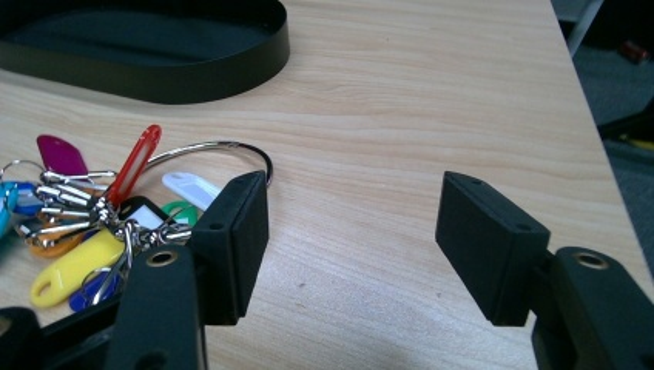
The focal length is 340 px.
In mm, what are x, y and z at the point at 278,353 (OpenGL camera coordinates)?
(-18, -64, -126)

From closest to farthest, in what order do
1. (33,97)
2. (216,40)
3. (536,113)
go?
(536,113), (33,97), (216,40)

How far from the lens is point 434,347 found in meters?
0.126

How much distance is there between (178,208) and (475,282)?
0.144m

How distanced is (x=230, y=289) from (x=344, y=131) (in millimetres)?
160

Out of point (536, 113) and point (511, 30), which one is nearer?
point (536, 113)

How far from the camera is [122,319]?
0.051m

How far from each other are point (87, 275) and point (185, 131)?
0.108 m

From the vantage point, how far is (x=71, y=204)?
0.519 feet

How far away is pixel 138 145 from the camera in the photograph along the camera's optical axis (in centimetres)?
16.8

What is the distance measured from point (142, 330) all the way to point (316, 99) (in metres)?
0.213

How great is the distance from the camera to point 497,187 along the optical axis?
18.3cm

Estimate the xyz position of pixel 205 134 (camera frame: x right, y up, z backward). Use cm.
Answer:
(-7.8, 3.2, -21.7)

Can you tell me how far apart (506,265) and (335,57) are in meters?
0.252

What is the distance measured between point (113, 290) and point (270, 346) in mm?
69

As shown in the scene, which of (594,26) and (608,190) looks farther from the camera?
(594,26)

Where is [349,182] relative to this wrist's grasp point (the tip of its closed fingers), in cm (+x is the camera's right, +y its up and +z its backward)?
(0.4, 0.8, -7.4)

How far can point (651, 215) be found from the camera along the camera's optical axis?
0.965 meters

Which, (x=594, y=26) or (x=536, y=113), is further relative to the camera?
(x=594, y=26)

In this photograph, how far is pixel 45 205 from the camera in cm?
15.7

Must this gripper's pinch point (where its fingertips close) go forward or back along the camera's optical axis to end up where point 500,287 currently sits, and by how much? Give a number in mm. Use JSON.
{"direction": "back", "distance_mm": 38}

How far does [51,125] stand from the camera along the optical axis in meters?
0.227

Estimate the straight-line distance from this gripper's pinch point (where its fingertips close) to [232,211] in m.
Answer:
0.046

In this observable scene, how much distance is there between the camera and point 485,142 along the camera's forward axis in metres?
0.209

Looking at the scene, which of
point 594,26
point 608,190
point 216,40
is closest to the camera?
point 608,190

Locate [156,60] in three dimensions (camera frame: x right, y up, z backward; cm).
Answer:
(-14.6, 10.7, -28.6)

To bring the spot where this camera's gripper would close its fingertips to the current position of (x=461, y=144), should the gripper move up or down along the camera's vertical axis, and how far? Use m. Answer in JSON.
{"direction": "up", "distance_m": 0.032}
